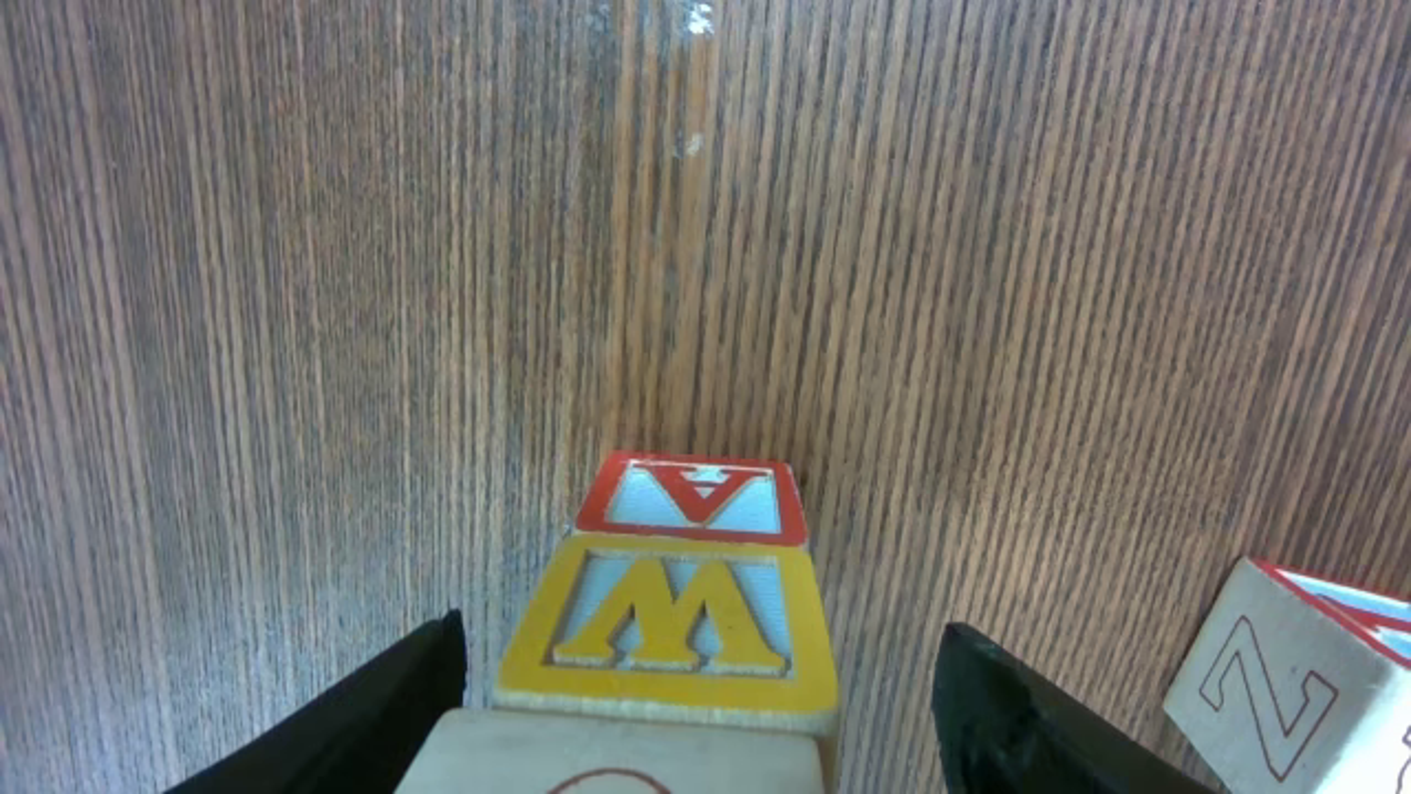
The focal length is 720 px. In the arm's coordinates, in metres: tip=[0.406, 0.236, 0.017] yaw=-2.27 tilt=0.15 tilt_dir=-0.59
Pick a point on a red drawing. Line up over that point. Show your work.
Red drawing: at (1242, 653)
Going straight down, the gripper lands at: (701, 553)
Offset right in the picture ≈ 0.084 m
Offset up in the picture ≈ -0.008 m
Picture right, in the arm's axes = (cos(yaw), sin(yaw)) = (cos(-2.27), sin(-2.27)) = (-0.644, -0.765)
Picture up, in the arm's axes = (-sin(yaw), cos(yaw)) = (0.765, -0.644)
Move = offset right · picture right + offset up · picture up = 0.084 · (-0.644, -0.765) + (-0.008) · (0.765, -0.644) = (-0.060, -0.059) m
Target = tip + move = (0.406, 0.236) + (-0.060, -0.059) = (0.346, 0.177) m
Length of the move = √((-0.060)² + (-0.059)²) = 0.084 m
Lined up already (within 0.02 m)? 0.084 ≥ 0.02, so no
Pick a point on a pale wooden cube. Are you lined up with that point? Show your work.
Pale wooden cube: at (492, 750)
Going straight down, the gripper lands at: (701, 553)
Offset right in the picture ≈ -0.015 m
Offset up in the picture ≈ 0.019 m, ignoring height (the point only appears below the landing spot because of the viewpoint)
Picture right, in the arm's axes = (cos(yaw), sin(yaw)) = (cos(-2.27), sin(-2.27)) = (-0.644, -0.765)
Picture up, in the arm's axes = (-sin(yaw), cos(yaw)) = (0.765, -0.644)
Move = offset right · picture right + offset up · picture up = -0.015 · (-0.644, -0.765) + 0.019 · (0.765, -0.644) = (0.024, -0.001) m
Target = tip + move = (0.406, 0.236) + (0.024, -0.001) = (0.430, 0.235) m
Length of the move = √(0.024² + (-0.001)²) = 0.024 m
Lined up (within 0.02 m)? 0.024 ≥ 0.02, so no
